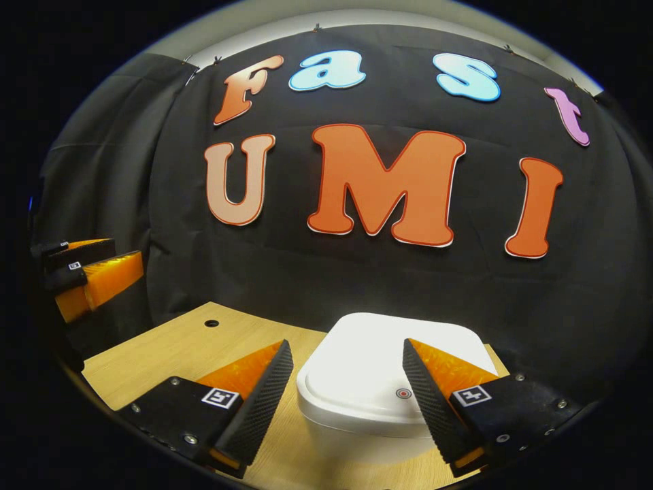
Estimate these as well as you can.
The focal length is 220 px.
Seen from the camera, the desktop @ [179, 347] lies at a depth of 43.8 centimeters.
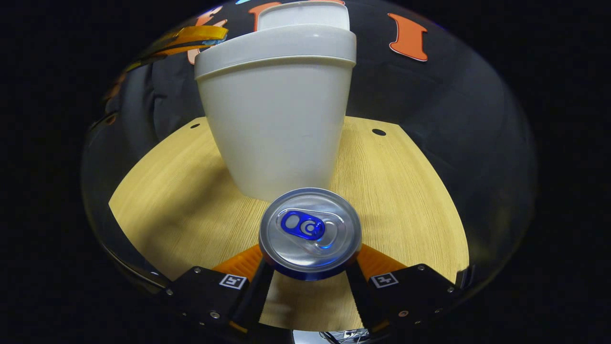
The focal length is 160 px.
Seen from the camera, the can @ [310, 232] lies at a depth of 9.2 centimeters.
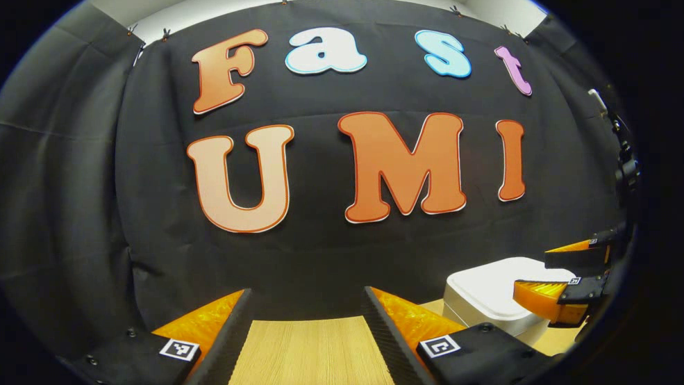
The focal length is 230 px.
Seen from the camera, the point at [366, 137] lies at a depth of 54.1 centimeters.
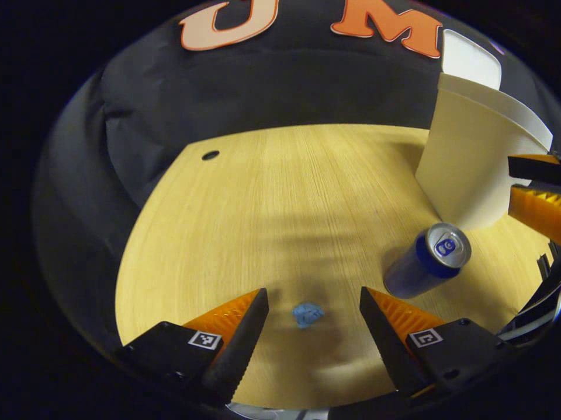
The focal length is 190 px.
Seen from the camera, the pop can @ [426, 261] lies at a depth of 10.2 centimeters.
